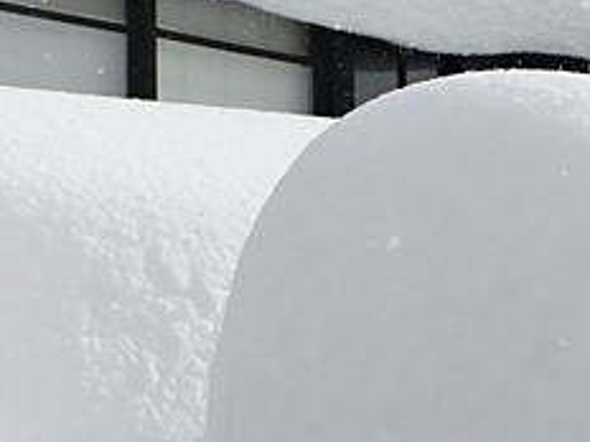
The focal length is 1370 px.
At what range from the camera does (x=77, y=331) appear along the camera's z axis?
14.7 ft

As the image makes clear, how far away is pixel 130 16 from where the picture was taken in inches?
263

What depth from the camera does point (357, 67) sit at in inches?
305

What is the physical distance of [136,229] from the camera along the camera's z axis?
4.81 meters

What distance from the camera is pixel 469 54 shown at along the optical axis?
26.1 feet

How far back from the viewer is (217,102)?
7120 mm

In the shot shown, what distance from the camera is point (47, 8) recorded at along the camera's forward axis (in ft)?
20.9
